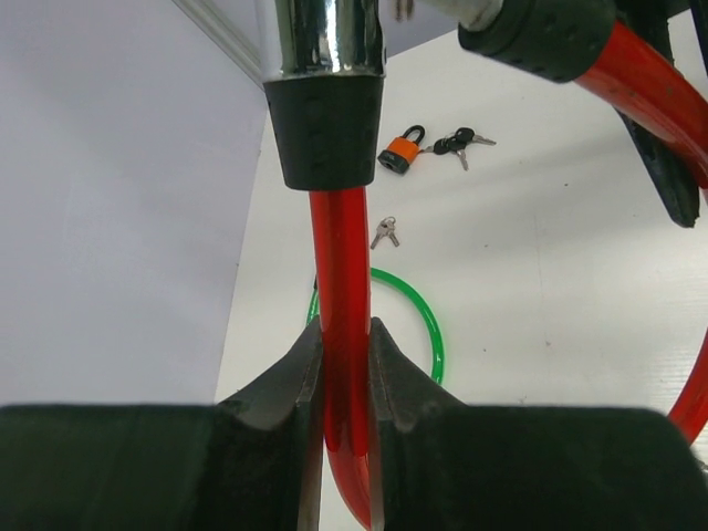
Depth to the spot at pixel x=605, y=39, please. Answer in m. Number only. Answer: 0.081
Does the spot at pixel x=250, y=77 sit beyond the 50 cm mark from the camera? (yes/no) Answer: yes
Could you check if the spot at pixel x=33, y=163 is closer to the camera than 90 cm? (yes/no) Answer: yes
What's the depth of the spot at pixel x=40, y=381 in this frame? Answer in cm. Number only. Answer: 44.2
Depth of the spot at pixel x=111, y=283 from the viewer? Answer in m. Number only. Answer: 0.520
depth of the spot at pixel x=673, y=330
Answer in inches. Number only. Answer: 14.7
